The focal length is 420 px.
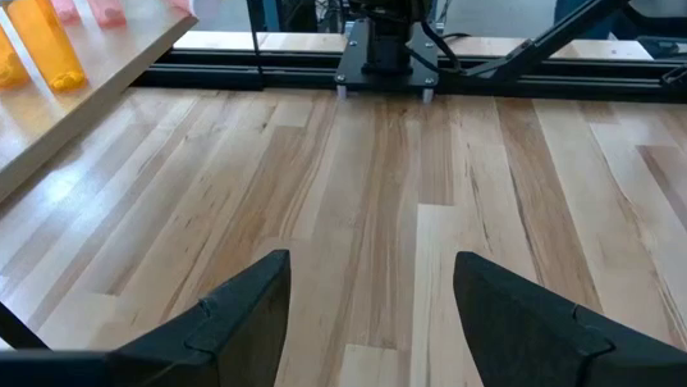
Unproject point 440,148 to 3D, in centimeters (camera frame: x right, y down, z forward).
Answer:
(10.6, -4.9, 45.2)

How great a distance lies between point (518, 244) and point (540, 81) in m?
0.263

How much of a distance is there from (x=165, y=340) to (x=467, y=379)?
250 mm

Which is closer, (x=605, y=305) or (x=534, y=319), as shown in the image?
(x=534, y=319)

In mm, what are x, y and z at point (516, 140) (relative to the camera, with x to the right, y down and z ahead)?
(191, -59, 458)

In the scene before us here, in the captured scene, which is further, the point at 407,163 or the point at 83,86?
the point at 407,163

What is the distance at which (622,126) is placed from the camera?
467 mm

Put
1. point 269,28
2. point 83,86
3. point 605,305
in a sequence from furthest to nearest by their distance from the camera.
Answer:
point 269,28, point 605,305, point 83,86

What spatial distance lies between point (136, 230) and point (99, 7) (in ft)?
0.617

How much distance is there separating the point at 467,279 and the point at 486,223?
0.286 meters

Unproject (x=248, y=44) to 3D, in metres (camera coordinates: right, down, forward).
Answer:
(-0.145, -0.228, 0.637)

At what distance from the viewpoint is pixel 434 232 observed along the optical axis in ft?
1.187

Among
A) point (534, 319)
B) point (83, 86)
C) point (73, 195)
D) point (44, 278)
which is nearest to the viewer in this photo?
point (534, 319)

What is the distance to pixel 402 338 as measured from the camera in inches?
11.35

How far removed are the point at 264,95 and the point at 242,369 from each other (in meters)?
0.525

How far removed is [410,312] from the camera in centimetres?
30.4

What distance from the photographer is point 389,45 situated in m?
0.515

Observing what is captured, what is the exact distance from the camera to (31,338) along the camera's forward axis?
222 mm

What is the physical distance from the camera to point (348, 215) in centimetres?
38.1

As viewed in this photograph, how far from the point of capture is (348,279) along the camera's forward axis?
328mm

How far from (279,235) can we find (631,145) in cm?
38.2

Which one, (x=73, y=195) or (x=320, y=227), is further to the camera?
(x=73, y=195)

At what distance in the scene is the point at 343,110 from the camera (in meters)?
0.519
